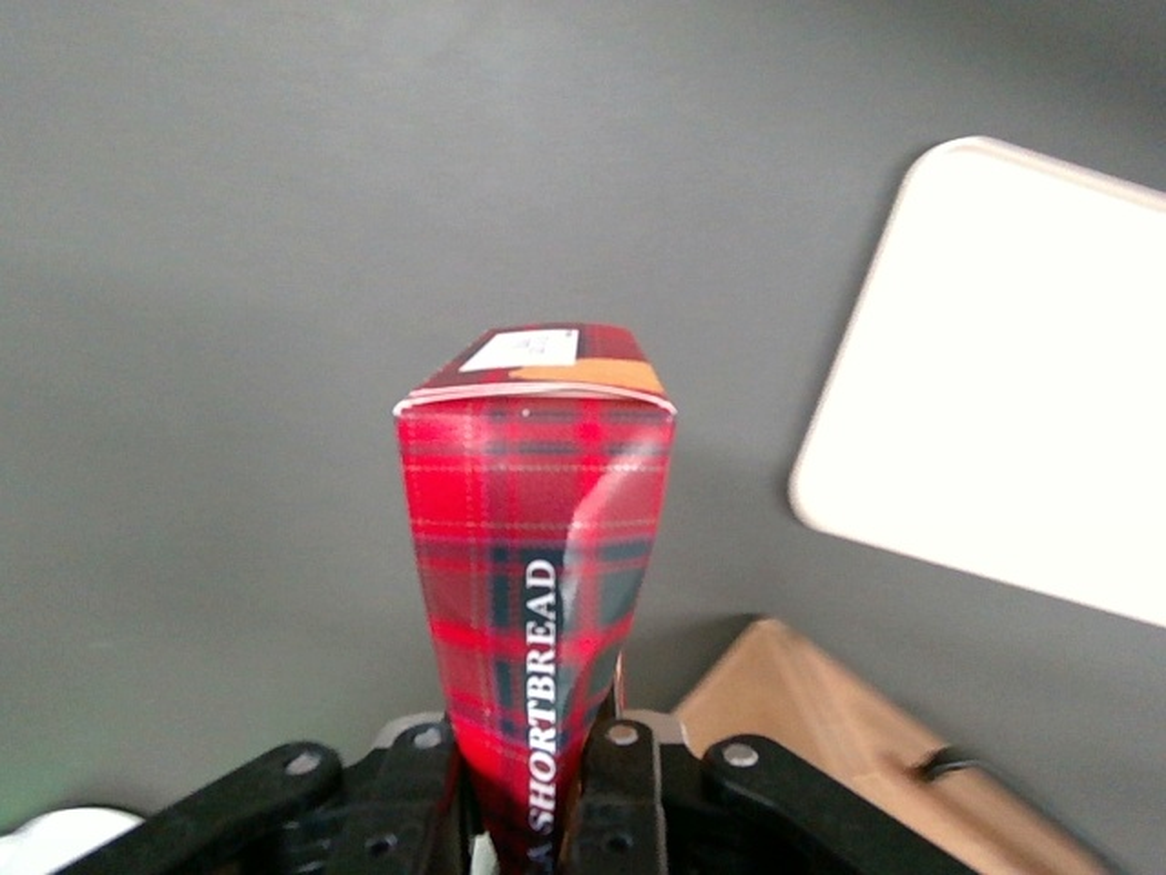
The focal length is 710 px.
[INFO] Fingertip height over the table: 13.0 inches
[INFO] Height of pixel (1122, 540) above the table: 0.0 inches
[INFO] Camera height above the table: 18.6 inches
